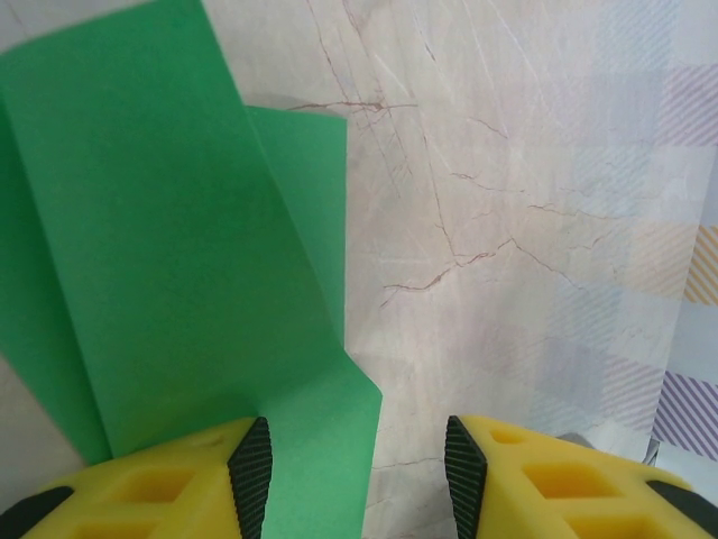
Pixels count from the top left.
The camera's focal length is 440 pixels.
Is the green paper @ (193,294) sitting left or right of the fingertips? Left, that's it.
